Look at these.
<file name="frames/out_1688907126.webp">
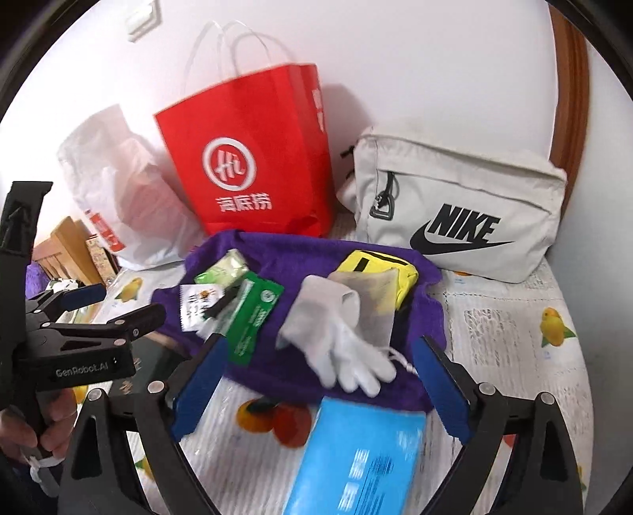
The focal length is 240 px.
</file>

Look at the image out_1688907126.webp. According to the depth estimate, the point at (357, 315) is 23.1 centimeters from the camera.
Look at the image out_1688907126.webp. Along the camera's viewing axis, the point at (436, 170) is 25.9 centimeters out.
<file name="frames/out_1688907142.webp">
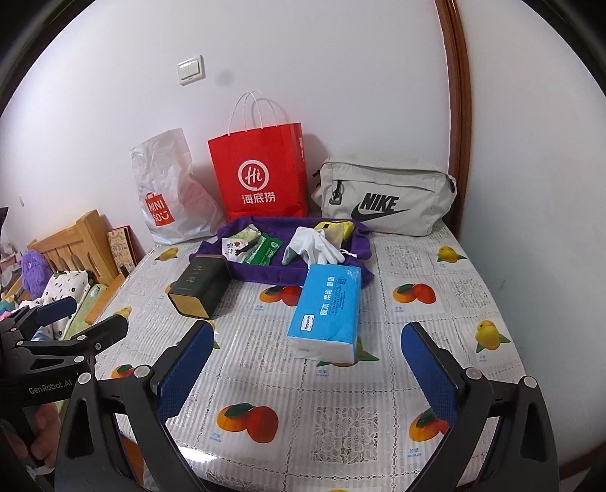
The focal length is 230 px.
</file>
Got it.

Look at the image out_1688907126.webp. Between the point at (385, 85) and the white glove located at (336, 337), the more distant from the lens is the point at (385, 85).
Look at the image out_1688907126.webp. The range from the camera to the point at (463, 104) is 29.1 centimeters.
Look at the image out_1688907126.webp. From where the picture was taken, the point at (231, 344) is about 26.5 centimeters away.
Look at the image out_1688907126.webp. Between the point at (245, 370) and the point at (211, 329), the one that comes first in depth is the point at (245, 370).
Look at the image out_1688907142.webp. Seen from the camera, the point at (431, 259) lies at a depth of 46.5 centimeters.
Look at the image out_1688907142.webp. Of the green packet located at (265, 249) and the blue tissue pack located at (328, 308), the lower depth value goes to the blue tissue pack.
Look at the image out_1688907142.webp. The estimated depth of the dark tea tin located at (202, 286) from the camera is 37.7 centimeters.
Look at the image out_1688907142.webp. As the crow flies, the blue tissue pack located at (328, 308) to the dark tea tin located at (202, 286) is 22.2 centimeters.
